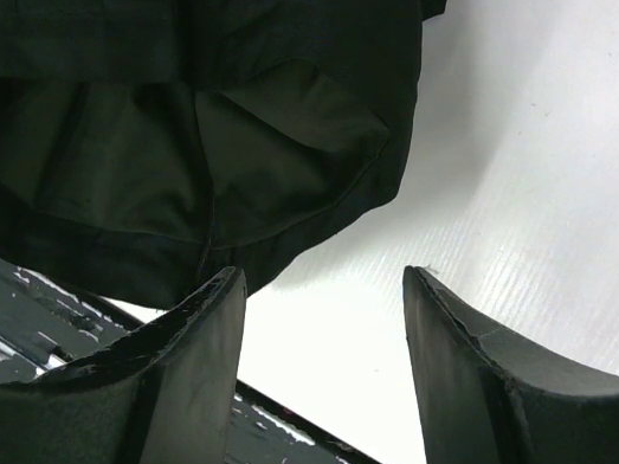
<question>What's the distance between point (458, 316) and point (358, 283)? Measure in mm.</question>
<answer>222mm</answer>
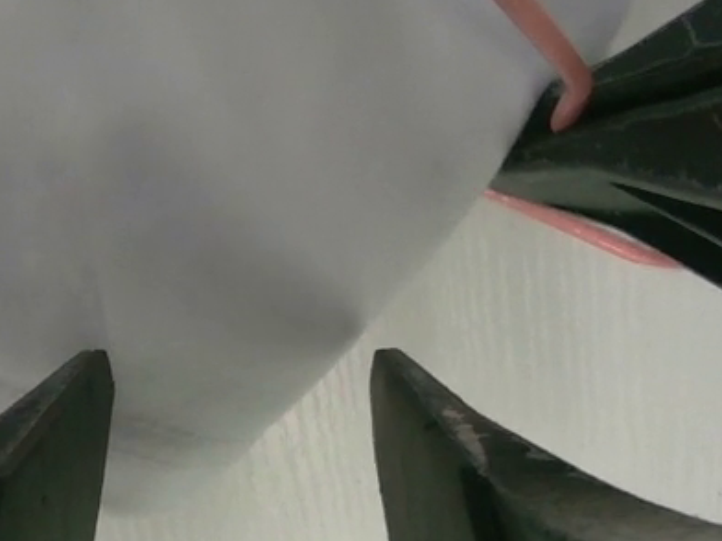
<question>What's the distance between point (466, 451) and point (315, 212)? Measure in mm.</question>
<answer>84mm</answer>
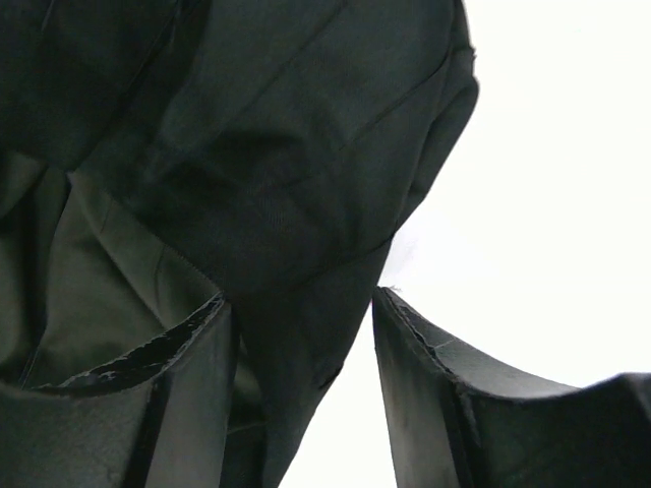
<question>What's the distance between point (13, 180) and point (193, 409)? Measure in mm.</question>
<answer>148mm</answer>
